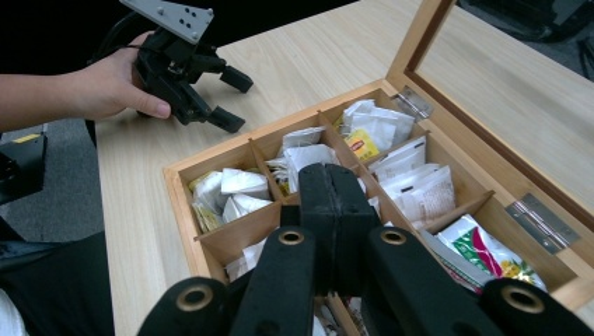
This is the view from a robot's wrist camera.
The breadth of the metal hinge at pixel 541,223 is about 0.7 inches.
